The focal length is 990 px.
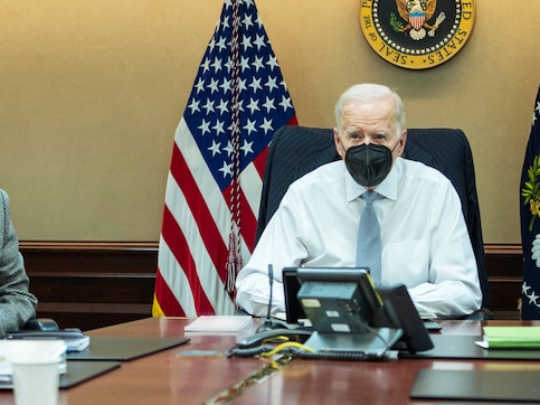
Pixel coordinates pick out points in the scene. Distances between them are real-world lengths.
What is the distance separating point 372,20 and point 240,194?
110cm

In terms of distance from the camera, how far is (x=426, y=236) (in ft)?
11.0

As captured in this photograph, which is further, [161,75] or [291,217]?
[161,75]

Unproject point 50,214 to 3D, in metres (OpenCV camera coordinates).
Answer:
(-1.19, 0.06, 5.32)

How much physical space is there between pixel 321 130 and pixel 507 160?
1.51m

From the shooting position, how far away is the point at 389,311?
228 cm

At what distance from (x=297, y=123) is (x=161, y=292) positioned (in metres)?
1.07

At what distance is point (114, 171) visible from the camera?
5.24 m

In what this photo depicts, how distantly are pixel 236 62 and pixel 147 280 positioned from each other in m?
1.27

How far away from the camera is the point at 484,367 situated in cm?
211

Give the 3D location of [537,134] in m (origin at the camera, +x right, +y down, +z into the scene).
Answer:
(1.21, -0.31, 4.56)

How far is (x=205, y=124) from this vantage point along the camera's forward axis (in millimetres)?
4769

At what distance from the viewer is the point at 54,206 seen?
531cm

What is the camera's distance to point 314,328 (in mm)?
2377

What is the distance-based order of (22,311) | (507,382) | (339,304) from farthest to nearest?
(22,311) → (339,304) → (507,382)

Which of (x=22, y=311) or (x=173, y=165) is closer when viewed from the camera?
(x=22, y=311)

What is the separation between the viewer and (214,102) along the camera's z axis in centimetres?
477

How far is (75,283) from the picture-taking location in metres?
5.23

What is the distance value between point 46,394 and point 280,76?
3.28 m

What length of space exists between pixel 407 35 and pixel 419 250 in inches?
72.9

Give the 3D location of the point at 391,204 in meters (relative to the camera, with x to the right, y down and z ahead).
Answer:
(0.42, 0.01, 3.44)

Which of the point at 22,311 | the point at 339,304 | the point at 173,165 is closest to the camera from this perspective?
the point at 339,304

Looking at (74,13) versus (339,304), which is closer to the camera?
(339,304)
